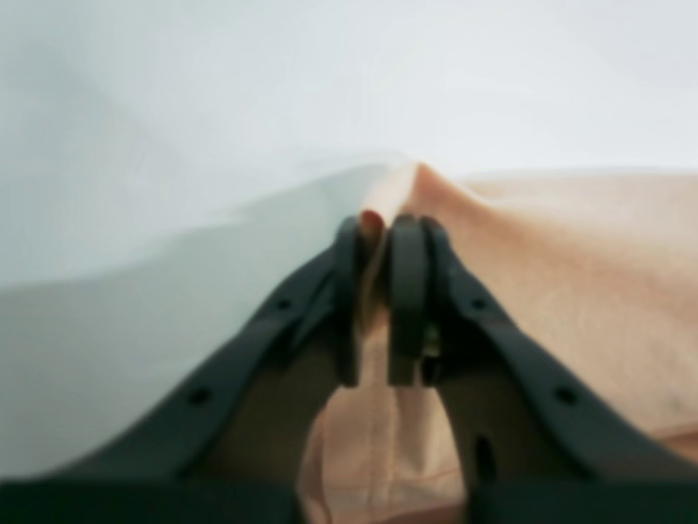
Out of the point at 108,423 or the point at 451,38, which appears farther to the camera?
the point at 108,423

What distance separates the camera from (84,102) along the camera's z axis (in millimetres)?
116

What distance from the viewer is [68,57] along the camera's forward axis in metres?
0.11

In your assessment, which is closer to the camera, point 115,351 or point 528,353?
point 528,353

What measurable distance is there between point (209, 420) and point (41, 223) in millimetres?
103

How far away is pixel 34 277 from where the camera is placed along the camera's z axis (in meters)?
0.13

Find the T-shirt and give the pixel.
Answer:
(569, 307)

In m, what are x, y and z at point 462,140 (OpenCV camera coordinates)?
(0.032, -0.034, 0.108)

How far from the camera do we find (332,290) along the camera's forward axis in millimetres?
92

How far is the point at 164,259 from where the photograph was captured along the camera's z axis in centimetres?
12.5

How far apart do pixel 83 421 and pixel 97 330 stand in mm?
35

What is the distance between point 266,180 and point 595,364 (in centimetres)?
12.6

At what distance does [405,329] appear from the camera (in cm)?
8.9

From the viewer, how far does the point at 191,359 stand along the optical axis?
131 millimetres

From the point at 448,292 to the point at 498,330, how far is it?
1.5 cm

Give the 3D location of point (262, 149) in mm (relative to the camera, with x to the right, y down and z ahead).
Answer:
(-24, -31, 114)

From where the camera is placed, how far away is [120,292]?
5.05 inches

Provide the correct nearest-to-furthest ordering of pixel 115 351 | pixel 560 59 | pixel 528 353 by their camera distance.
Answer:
pixel 528 353, pixel 560 59, pixel 115 351
